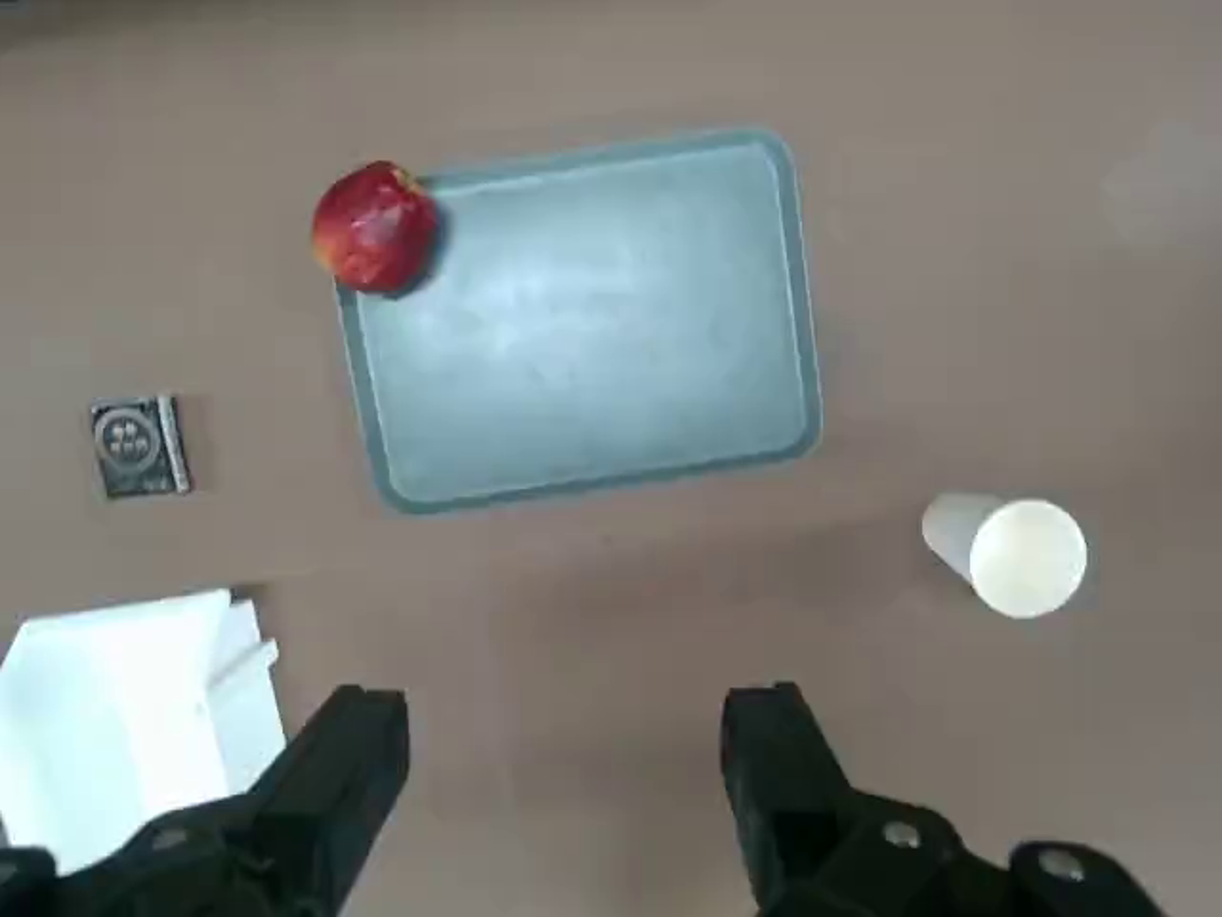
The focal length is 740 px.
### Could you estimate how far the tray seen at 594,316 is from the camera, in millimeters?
563 mm

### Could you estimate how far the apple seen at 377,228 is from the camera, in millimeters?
512 mm

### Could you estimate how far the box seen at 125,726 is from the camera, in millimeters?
596 mm

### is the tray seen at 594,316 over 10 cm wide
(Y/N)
Y

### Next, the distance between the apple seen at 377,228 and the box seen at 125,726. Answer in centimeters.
45.2 cm

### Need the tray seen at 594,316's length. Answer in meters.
0.356 m

